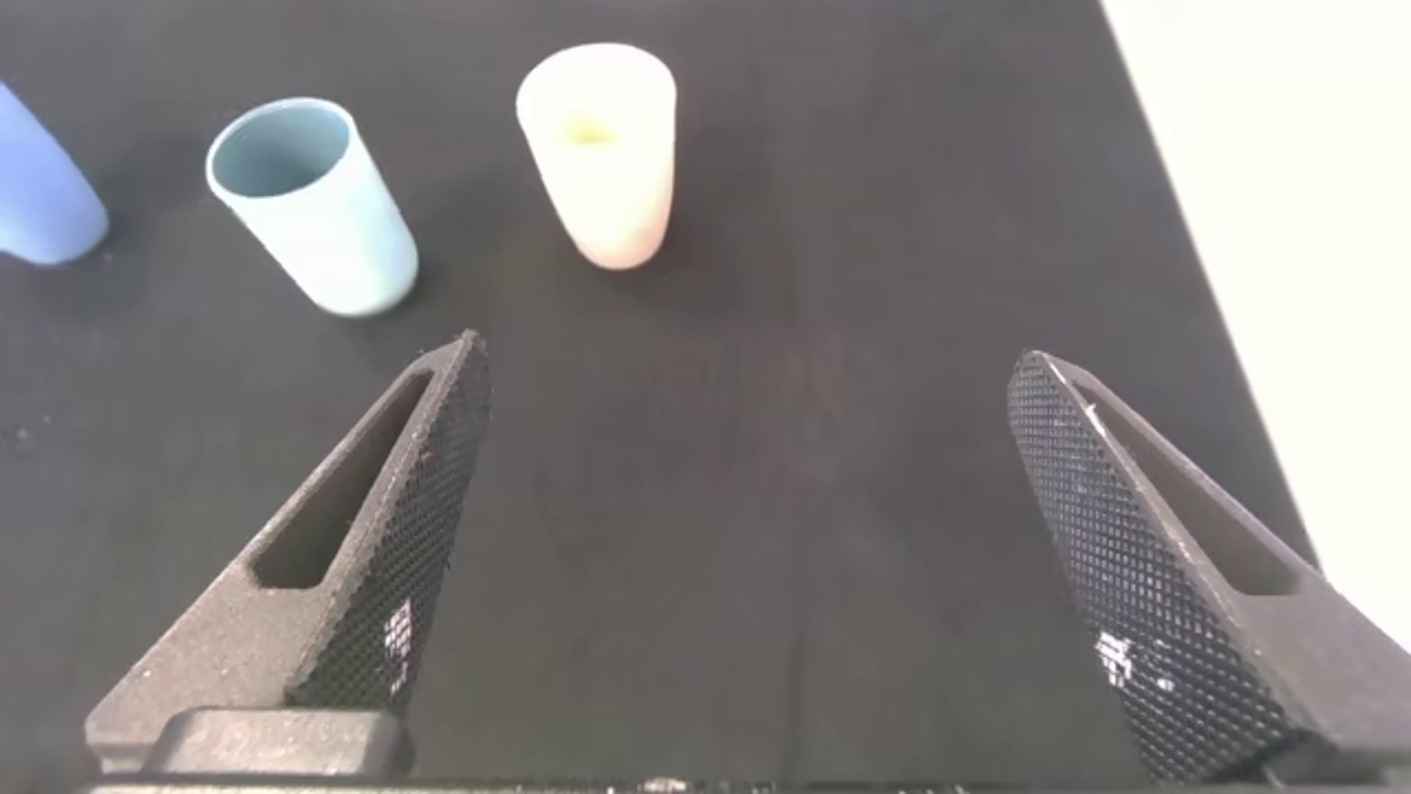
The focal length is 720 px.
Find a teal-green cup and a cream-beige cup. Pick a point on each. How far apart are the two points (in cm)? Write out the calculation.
Teal-green cup: pixel (314, 199), depth ≈ 33.7 cm
Cream-beige cup: pixel (596, 151), depth ≈ 33.9 cm
Difference across the image ≈ 13.6 cm
Depth difference = 33.9 − 33.7 = 0.2 cm
Distance = √(difference across the image² + depth difference²) = √(13.6² + 0.2²) = 13.6 cm
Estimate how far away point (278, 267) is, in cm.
44.1
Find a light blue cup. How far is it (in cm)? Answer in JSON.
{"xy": [40, 186], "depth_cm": 40.8}
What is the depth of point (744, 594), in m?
0.341
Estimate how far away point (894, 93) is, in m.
0.505
